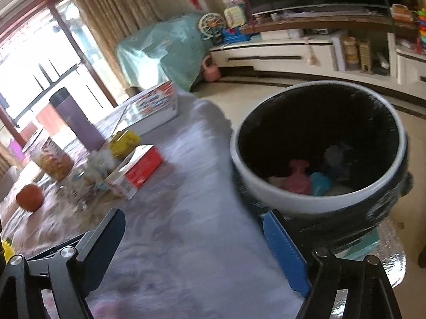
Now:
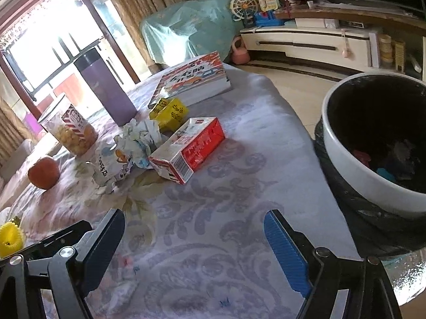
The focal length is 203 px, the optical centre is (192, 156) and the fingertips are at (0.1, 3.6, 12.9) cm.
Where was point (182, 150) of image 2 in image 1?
[125, 174]
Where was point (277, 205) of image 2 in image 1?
[188, 212]
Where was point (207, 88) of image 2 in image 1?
[155, 118]
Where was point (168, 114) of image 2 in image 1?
[123, 144]
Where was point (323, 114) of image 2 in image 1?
[234, 138]
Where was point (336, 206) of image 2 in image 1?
[235, 211]
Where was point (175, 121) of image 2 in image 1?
[130, 149]
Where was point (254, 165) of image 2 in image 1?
[177, 182]
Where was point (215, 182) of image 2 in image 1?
[150, 196]
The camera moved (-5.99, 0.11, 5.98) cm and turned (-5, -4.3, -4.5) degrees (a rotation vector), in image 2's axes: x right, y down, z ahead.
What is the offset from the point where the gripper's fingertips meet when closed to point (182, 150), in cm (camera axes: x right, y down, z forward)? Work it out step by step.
In image 1: (125, 174)
Lens distortion: too large to triangulate
Estimated depth ≈ 20.7 cm
Right of the camera = (x − centre x) × depth / focal length = (182 − 192) × 20.7 / 203 = -1.0 cm
Down from the camera = (y − centre y) × depth / focal length = (150 − 156) × 20.7 / 203 = -0.6 cm
From the fingertips = (right, down, depth) − fingertips = (-1.0, -0.6, 20.7) − (0.1, 3.6, 12.9) = (-1.1, -4.2, 7.8) cm
Is that point where the fingertips would close? no
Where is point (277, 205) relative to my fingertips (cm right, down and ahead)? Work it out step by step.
In image 1: (188, 212)
Lens distortion: too large to triangulate
Estimated depth ≈ 14.9 cm
Right of the camera ≈ 6.9 cm
Down from the camera ≈ 3.9 cm
From the fingertips = (right, down, depth) − fingertips = (6.9, 3.9, 14.9) − (0.1, 3.6, 12.9) = (6.8, 0.3, 2.0) cm
Is that point where the fingertips would close? no
